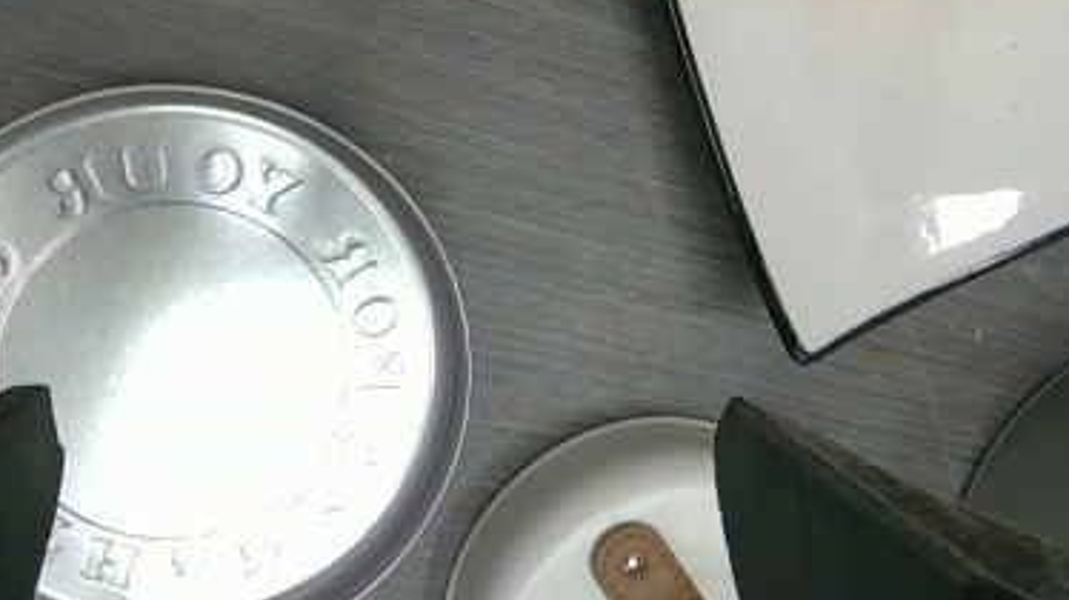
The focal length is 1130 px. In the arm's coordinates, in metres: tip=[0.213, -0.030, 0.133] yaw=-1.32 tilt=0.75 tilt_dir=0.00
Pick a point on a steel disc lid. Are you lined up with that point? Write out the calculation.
Steel disc lid: pixel (232, 298)
Where the gripper would land if lowered vertically: (276, 278)
Gap right in the image ≈ -0.009 m
Gap up in the image ≈ -0.005 m
Image right, in the arm's axes = (cos(yaw), sin(yaw)) = (cos(-1.32), sin(-1.32)) = (0.248, -0.969)
Image up, in the arm's axes = (-sin(yaw), cos(yaw)) = (0.969, 0.248)
Move = gap right × image right + gap up × image up = -0.009 × (0.248, -0.969) + (-0.005) × (0.969, 0.248) = (-0.007, 0.007) m
New position = tip + move = (0.213, -0.030) + (-0.007, 0.007) = (0.206, -0.023) m
Length of the move = √((-0.007)² + 0.007²) = 0.010 m
Lined up (within 0.02 m)? 0.010 < 0.02, so yes
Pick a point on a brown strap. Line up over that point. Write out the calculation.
Brown strap: pixel (658, 598)
Where the gripper would land if lowered vertically: (276, 278)
Gap right in the image ≈ 0.090 m
Gap up in the image ≈ -0.077 m
Image right, in the arm's axes = (cos(yaw), sin(yaw)) = (cos(-1.32), sin(-1.32)) = (0.248, -0.969)
Image up, in the arm's axes = (-sin(yaw), cos(yaw)) = (0.969, 0.248)
Move = gap right × image right + gap up × image up = 0.090 × (0.248, -0.969) + (-0.077) × (0.969, 0.248) = (-0.052, -0.106) m
New position = tip + move = (0.213, -0.030) + (-0.052, -0.106) = (0.161, -0.136) m
Length of the move = √((-0.052)² + (-0.106)²) = 0.118 m
Lined up before the move (within 0.02 m)? 0.118 ≥ 0.02, so no
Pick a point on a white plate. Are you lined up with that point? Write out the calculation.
White plate: pixel (910, 132)
Where the gripper would land if lowered vertically: (276, 278)
Gap right in the image ≈ 0.156 m
Gap up in the image ≈ 0.035 m
Image right, in the arm's axes = (cos(yaw), sin(yaw)) = (cos(-1.32), sin(-1.32)) = (0.248, -0.969)
Image up, in the arm's axes = (-sin(yaw), cos(yaw)) = (0.969, 0.248)
Move = gap right × image right + gap up × image up = 0.156 × (0.248, -0.969) + 0.035 × (0.969, 0.248) = (0.073, -0.142) m
New position = tip + move = (0.213, -0.030) + (0.073, -0.142) = (0.286, -0.172) m
Length of the move = √(0.073² + (-0.142)²) = 0.160 m
Lined up (within 0.02 m)? 0.160 ≥ 0.02, so no
